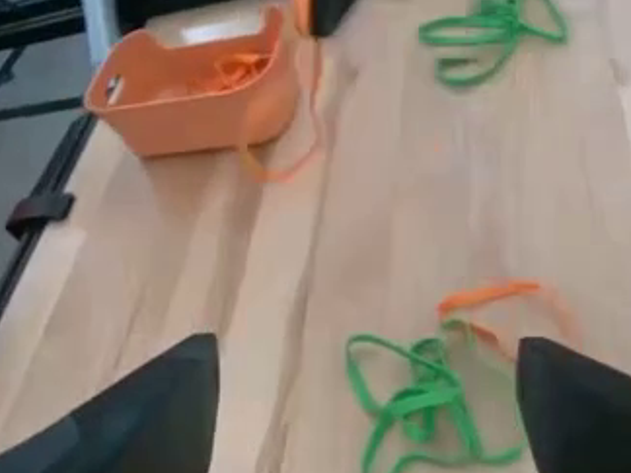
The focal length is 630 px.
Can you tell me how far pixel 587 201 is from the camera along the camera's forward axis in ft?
1.176

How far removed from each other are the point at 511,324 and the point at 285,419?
0.416ft

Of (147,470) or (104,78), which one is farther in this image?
(104,78)

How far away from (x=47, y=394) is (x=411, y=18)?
392mm

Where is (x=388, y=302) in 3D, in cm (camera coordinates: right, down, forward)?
(4.1, 3.7, 35.5)

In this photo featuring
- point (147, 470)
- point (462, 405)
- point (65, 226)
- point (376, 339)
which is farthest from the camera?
point (65, 226)

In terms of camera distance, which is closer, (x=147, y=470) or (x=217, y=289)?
(x=147, y=470)

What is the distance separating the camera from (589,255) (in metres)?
0.336

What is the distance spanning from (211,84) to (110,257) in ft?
0.564

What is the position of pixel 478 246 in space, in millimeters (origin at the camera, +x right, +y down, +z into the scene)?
(93, 6, 361)

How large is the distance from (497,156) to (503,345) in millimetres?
135

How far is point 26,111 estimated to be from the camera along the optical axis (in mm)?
2250

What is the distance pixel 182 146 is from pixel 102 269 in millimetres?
111

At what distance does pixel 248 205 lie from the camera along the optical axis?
439mm

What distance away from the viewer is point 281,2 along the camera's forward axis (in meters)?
0.601

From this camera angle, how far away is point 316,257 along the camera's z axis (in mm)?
391

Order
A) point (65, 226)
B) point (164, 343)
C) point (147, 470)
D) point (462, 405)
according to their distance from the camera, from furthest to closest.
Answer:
point (65, 226) → point (164, 343) → point (462, 405) → point (147, 470)

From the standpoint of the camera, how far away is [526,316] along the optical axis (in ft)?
1.066

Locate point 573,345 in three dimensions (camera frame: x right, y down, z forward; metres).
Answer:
(0.126, 0.053, 0.308)

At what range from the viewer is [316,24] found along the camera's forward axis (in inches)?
8.13

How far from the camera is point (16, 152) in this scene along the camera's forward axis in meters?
2.095

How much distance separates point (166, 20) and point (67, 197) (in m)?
0.244

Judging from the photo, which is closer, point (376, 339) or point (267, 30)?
point (376, 339)
